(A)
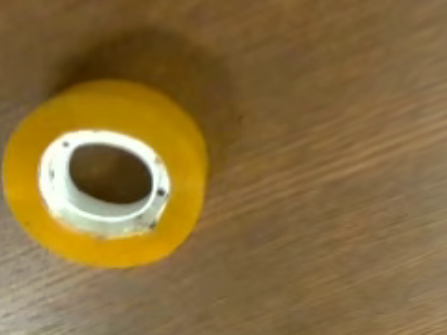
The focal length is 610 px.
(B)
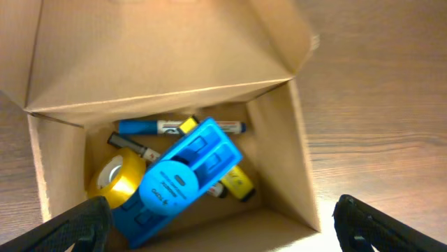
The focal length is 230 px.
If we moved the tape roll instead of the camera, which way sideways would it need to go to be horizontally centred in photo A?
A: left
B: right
B
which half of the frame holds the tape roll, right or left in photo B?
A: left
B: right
A
